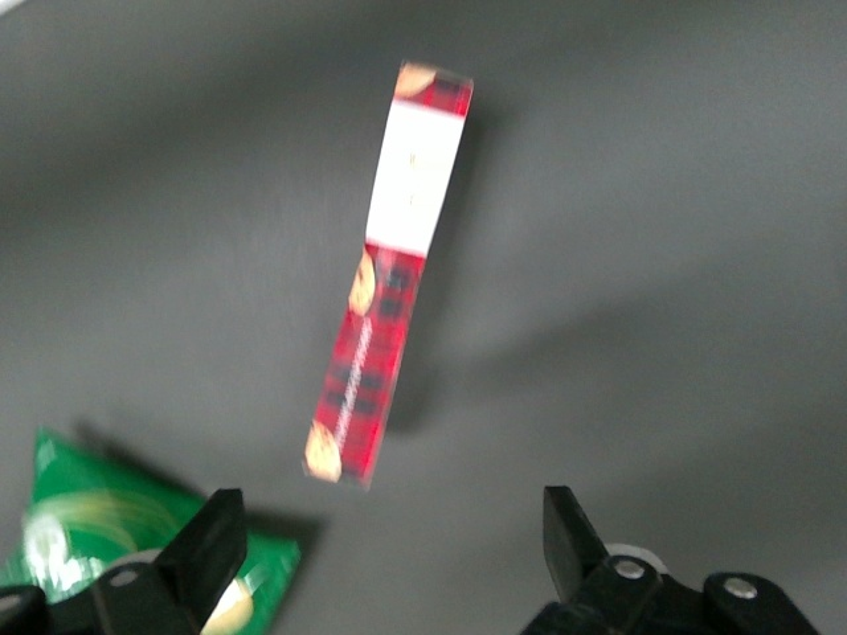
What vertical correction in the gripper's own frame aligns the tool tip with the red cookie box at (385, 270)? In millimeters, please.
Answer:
up by 63
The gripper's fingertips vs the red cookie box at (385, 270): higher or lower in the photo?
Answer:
lower
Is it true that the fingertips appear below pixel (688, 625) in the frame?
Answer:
no
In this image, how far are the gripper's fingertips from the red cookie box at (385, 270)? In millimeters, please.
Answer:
125
